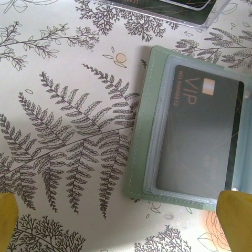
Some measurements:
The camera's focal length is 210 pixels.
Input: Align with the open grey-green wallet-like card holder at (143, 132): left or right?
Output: right
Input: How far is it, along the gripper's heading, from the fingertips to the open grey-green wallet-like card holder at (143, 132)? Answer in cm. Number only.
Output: 5.4
